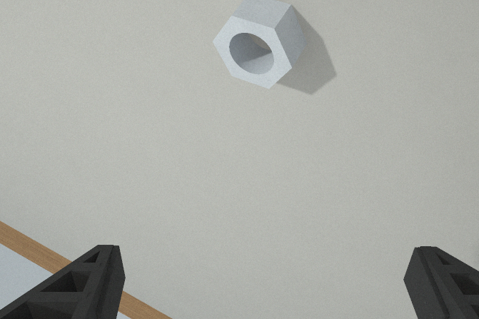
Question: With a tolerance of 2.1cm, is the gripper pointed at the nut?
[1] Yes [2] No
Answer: [2]

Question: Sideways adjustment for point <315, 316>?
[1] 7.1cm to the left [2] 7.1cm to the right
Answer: [2]

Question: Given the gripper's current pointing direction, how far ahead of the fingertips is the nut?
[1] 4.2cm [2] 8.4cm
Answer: [2]

